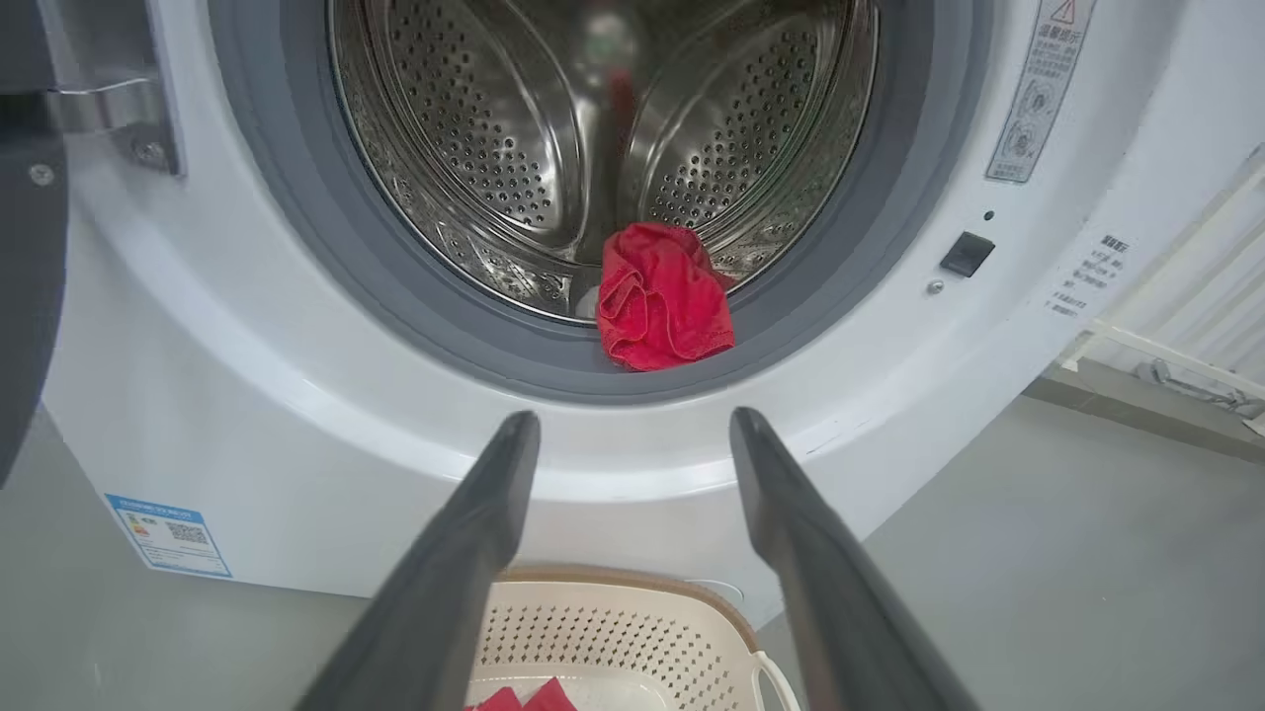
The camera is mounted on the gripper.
**Question:** Would a 49 mm slot accommodate the red garment seen at x=663, y=295 widthwise? Return a boolean.
**Answer:** false

**Question:** What's the distance to the red garment seen at x=663, y=295 from the camera position, in mm? Just the number.
**Answer:** 339

